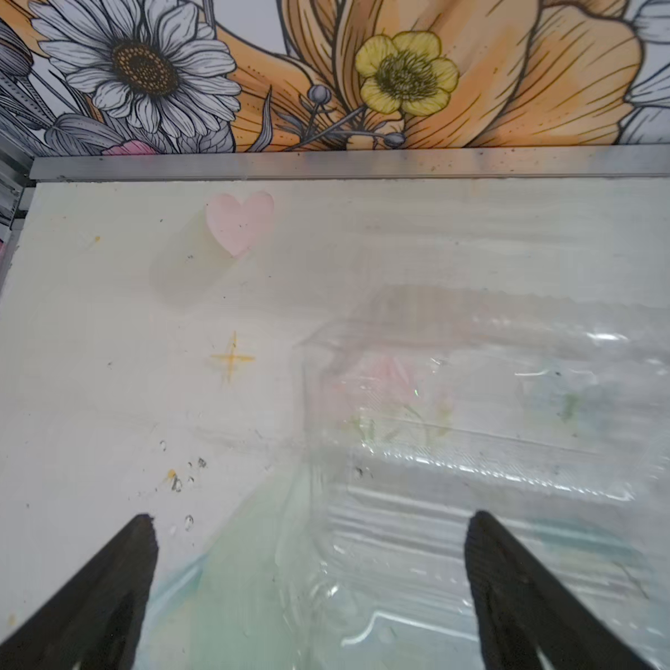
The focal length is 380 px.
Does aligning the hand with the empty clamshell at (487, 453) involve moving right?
yes
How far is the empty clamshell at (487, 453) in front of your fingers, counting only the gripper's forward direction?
0.090 meters
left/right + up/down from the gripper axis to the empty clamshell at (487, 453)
right: 0.093 meters and down: 0.062 meters
